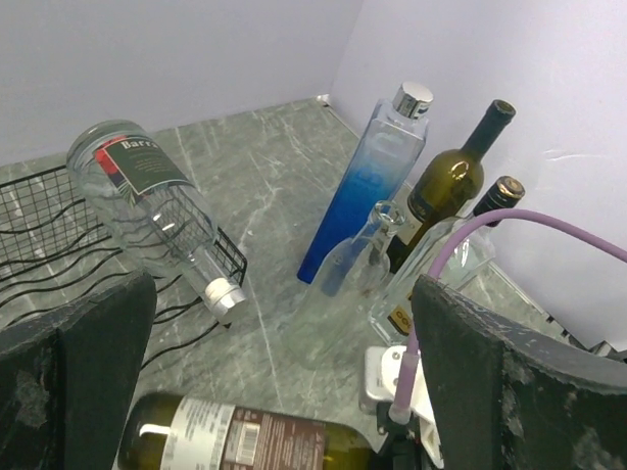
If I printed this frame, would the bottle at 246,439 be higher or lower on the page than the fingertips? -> Lower.
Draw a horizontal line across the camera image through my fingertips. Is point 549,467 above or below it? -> Below.
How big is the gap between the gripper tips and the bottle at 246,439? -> 251 millimeters.
